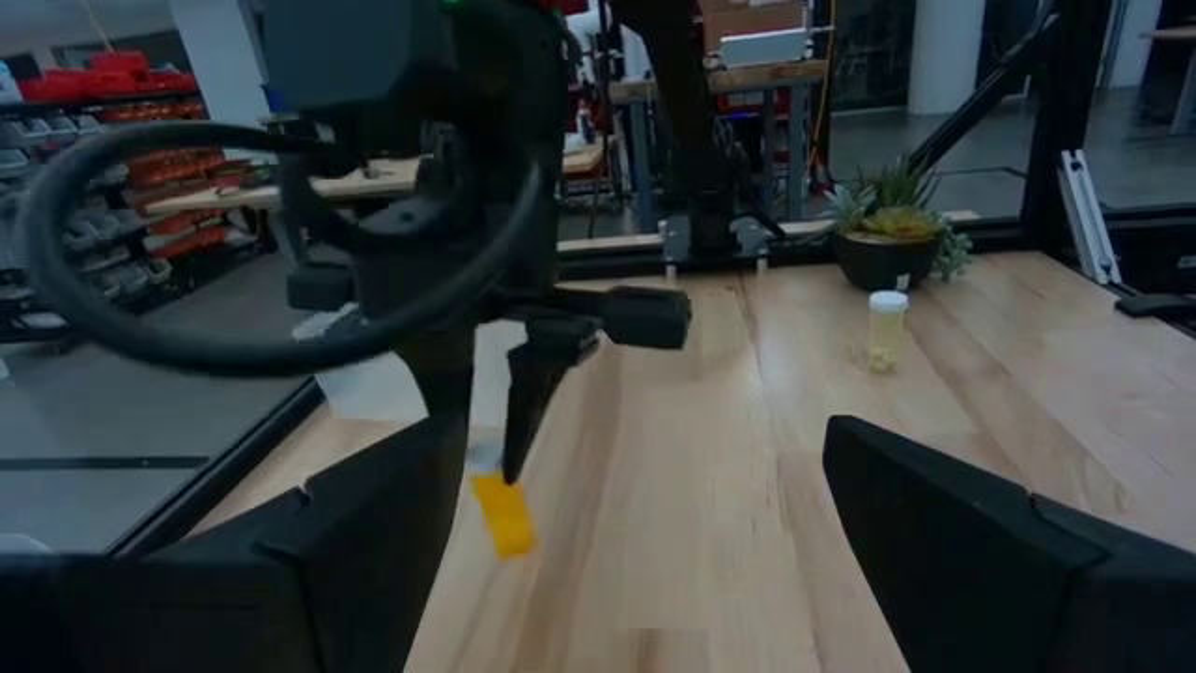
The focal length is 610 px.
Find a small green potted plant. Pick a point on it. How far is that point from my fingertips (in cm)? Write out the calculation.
Where the fingertips would meet: at (659, 448), depth ≈ 11.0 cm
Small green potted plant: at (899, 242), depth ≈ 58.4 cm
Ahead = object depth − fingertip depth = 58.4 − 11.0 = 47.4 cm
Right of the fingertips ≈ 27.8 cm
Down from the fingertips ≈ -11.7 cm
Total distance = √(ahead² + right² + down²) = √(47.4² + 27.8² + (-11.7)²) = 56.2 cm
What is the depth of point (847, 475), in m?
0.100
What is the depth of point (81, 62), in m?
3.808
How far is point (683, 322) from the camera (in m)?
0.238
